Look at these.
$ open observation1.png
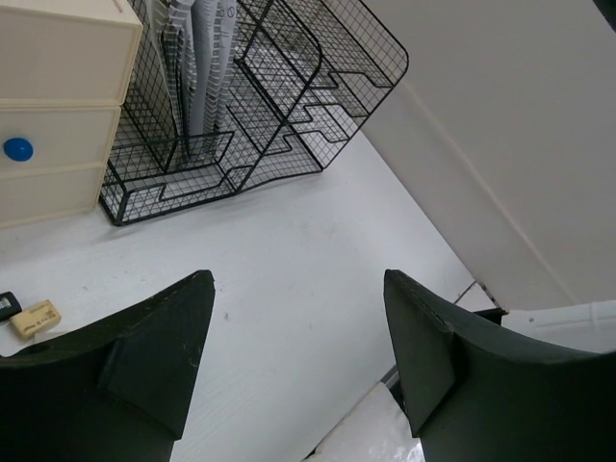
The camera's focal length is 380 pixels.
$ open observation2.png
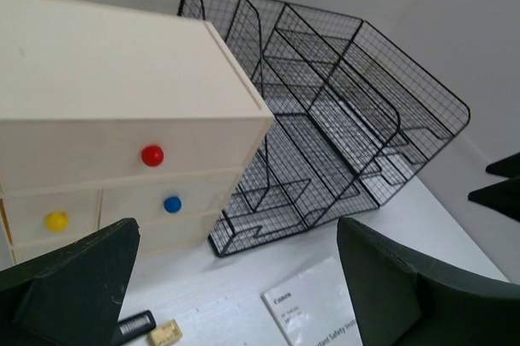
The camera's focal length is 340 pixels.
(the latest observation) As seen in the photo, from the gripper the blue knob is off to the left.
